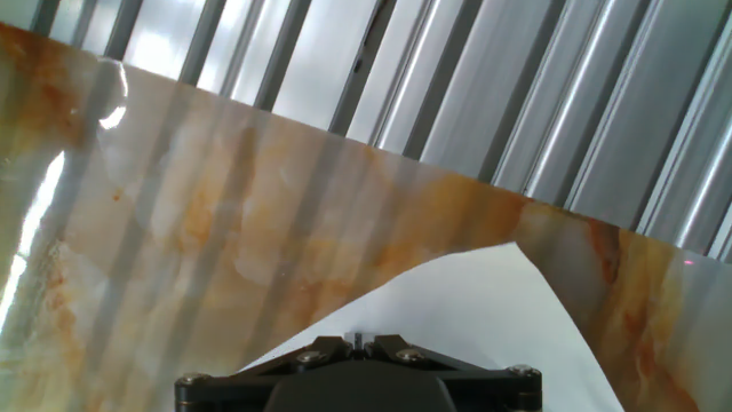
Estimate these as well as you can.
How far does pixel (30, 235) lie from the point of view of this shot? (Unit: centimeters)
26.9 centimeters.
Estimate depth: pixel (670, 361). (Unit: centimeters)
26.5 centimeters.
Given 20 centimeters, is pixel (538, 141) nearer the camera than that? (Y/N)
N.
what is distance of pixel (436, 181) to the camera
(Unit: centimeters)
26.2 centimeters.
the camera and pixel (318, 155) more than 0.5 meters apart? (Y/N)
N.
